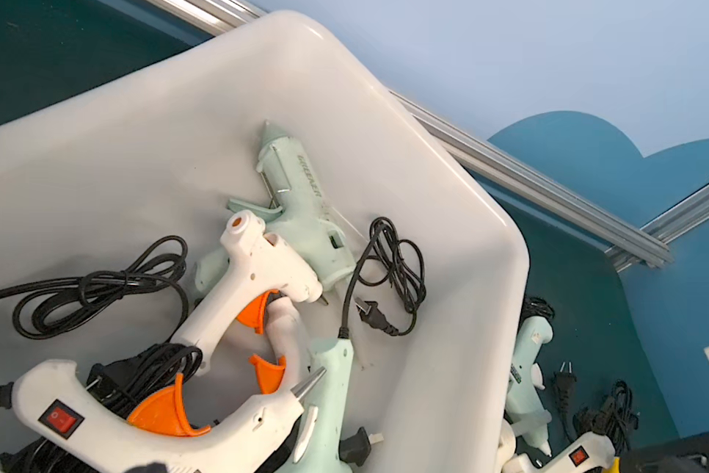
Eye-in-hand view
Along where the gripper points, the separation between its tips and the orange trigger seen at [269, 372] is 18 cm.
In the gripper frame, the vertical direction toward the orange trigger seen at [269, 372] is down.
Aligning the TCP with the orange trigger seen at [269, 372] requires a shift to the left.
